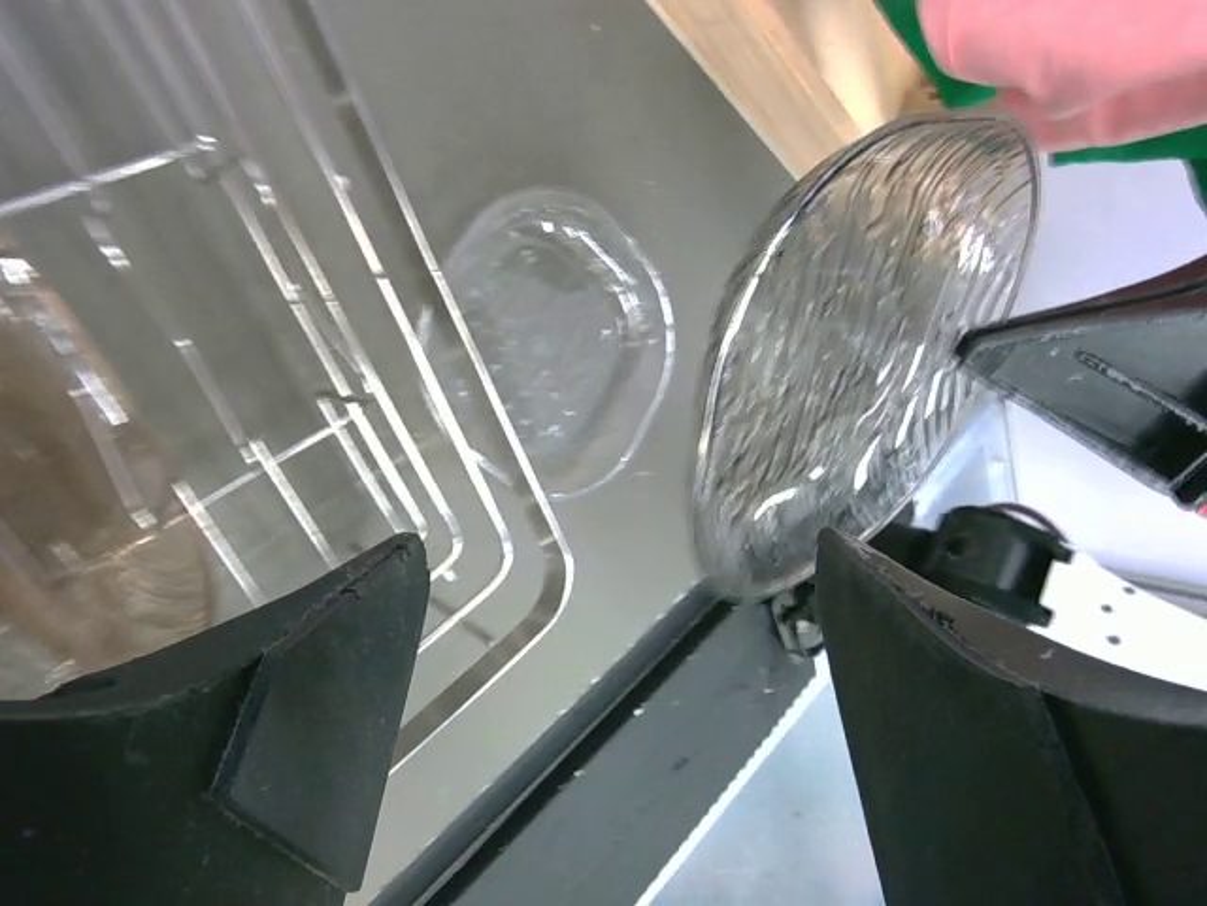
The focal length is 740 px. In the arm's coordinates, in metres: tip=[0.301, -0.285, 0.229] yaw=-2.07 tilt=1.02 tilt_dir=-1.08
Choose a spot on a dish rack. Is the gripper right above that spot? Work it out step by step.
Dish rack: at (202, 193)
Going straight down, the gripper lands at: (292, 471)
Offset right in the picture ≈ -0.031 m
Offset up in the picture ≈ 0.109 m
Picture right, in the arm's axes = (cos(yaw), sin(yaw)) = (cos(-2.07), sin(-2.07)) = (-0.479, -0.878)
Picture up, in the arm's axes = (-sin(yaw), cos(yaw)) = (0.878, -0.479)
Move = offset right × picture right + offset up × picture up = -0.031 × (-0.479, -0.878) + 0.109 × (0.878, -0.479) = (0.111, -0.025) m
New position = tip + move = (0.301, -0.285) + (0.111, -0.025) = (0.412, -0.310) m
Length of the move = √(0.111² + (-0.025)²) = 0.114 m
Lined up (within 0.02 m)? 0.114 ≥ 0.02, so no
